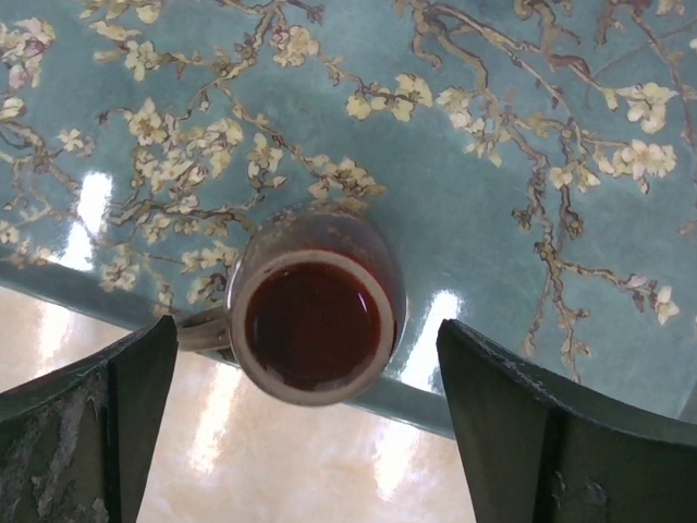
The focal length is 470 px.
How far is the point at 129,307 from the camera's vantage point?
0.20 meters

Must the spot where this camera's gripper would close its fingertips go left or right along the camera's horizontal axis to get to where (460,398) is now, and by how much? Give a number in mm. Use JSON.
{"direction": "right", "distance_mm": 43}

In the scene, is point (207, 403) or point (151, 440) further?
point (207, 403)

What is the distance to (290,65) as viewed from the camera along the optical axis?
0.20m

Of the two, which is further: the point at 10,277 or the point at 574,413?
the point at 10,277

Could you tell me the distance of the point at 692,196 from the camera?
212mm

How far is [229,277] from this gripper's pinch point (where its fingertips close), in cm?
6.9

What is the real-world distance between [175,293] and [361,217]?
8.8cm

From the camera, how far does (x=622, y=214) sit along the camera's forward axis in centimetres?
21.0

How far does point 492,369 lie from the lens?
0.11m

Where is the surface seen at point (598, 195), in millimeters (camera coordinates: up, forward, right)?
(28, 209, 107)

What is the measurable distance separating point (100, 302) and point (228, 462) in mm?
94

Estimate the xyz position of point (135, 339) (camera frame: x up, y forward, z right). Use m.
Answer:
(-0.020, 0.117, -0.054)

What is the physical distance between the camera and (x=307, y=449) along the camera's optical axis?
218mm

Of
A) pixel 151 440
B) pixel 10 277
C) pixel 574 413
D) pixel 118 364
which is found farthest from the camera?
pixel 10 277

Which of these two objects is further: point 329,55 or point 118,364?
point 329,55

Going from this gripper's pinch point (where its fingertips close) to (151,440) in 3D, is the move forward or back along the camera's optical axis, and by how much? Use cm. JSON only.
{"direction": "back", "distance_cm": 2.4}

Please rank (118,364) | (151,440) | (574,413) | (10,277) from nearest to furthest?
(574,413) < (118,364) < (151,440) < (10,277)

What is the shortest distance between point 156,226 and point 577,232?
183 millimetres

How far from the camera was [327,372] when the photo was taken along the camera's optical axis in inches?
4.82

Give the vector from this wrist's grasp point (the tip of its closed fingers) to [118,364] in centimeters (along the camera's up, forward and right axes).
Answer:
(-0.1, -4.8, -3.8)

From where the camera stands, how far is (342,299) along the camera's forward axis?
0.12m

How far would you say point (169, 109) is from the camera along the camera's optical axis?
0.637 feet

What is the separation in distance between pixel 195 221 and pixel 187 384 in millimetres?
75

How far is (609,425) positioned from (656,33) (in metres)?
0.20

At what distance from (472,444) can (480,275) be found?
0.332 ft

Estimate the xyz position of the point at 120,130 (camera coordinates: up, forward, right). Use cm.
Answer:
(5.6, 19.4, -9.7)
